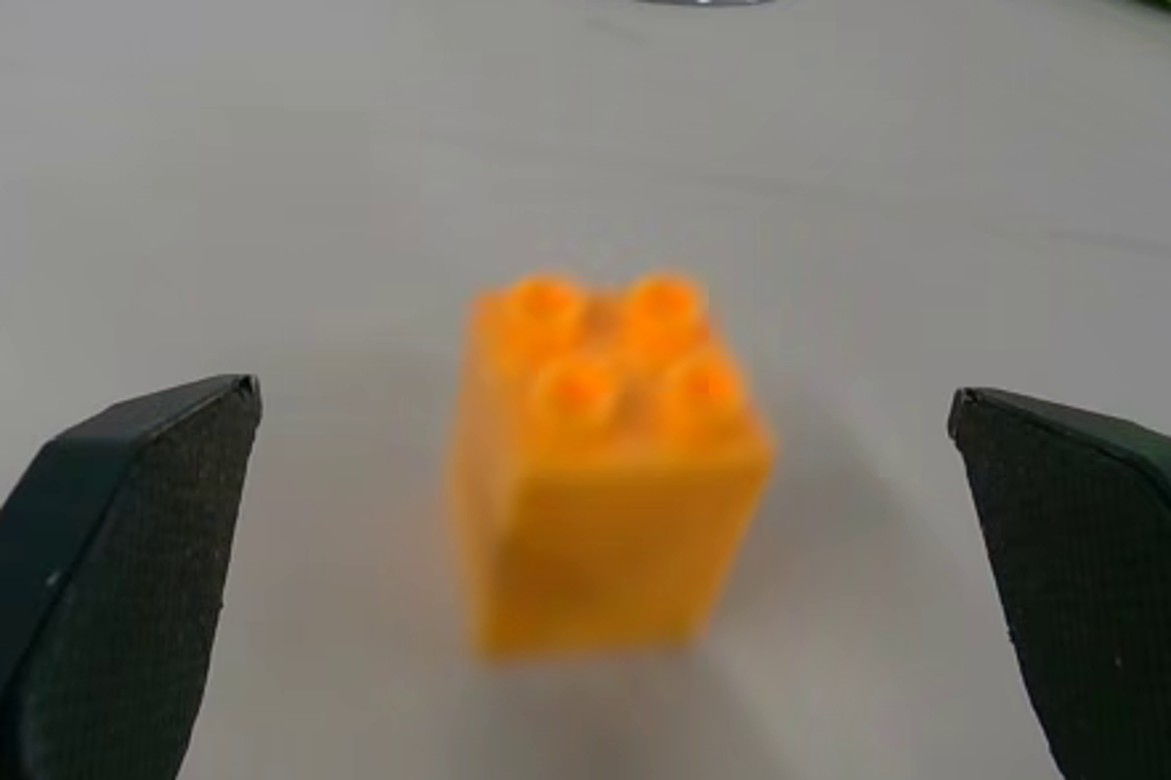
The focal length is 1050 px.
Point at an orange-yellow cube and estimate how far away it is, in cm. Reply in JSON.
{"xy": [604, 457], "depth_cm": 12.5}
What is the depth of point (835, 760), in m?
0.14
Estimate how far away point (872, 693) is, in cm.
14.4
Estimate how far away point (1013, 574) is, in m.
0.09
